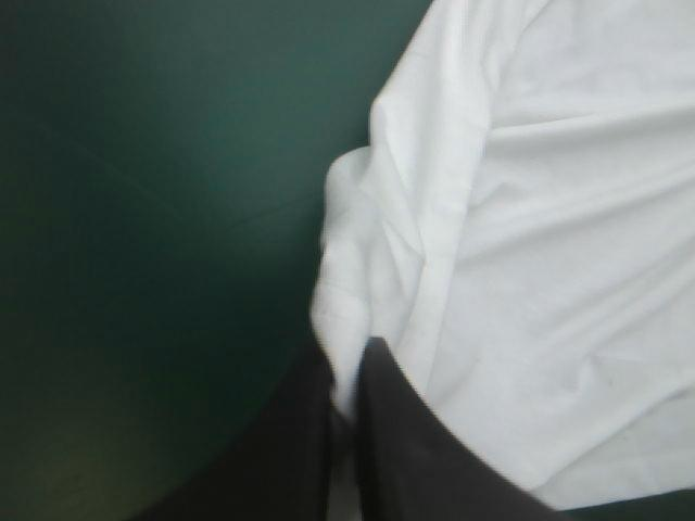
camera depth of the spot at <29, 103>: 278 millimeters
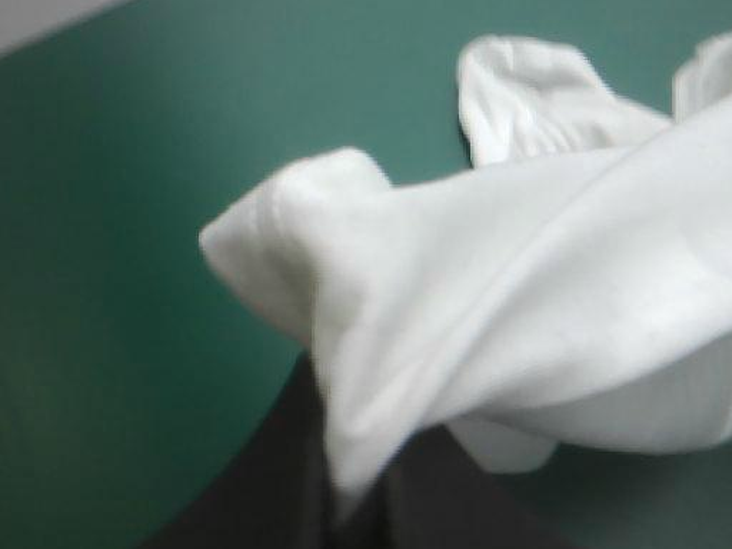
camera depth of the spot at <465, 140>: 523 millimeters
